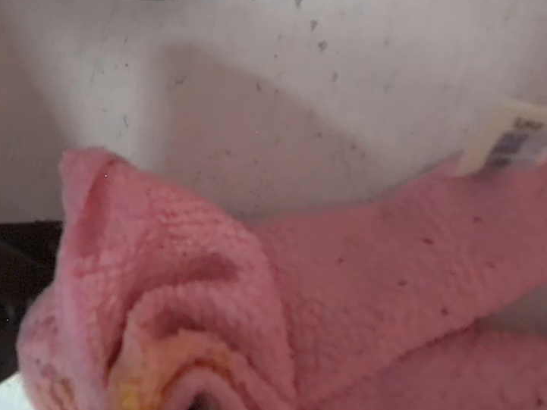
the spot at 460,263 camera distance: 4.6 inches
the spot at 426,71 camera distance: 4.7 inches
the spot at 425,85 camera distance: 4.7 inches
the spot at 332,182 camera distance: 4.8 inches
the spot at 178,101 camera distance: 4.7 inches
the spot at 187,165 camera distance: 4.8 inches
